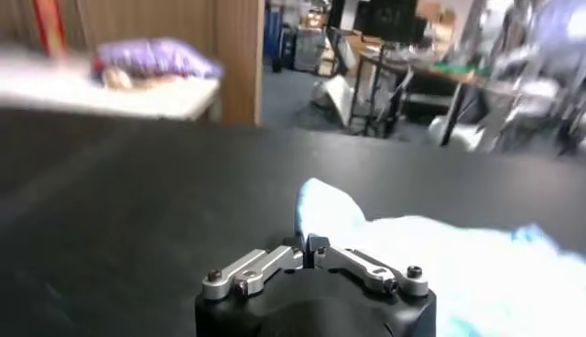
Query: the camera and the spot at pixel (393, 104) less than 1.3 metres apart? Answer yes or no.
Result: No.
Query: Which one's nearer, the spot at pixel (418, 137) or the spot at pixel (108, 218)? Reply in plain English.
Result: The spot at pixel (108, 218), by the look of it.
Query: Estimate how far the spot at pixel (393, 104) lies from the spot at pixel (400, 136) in the physical scene. Give it in m. Reply in plain English.
Result: Looks like 1.025 metres.
Query: depth of the spot at pixel (36, 234)
Give it in m. Reply in plain English.
Result: It's 0.260 metres away.
Query: How far does the spot at pixel (524, 209) sit from the spot at pixel (14, 64)? Give it in m. Reply in plain English.
Result: 1.168 metres
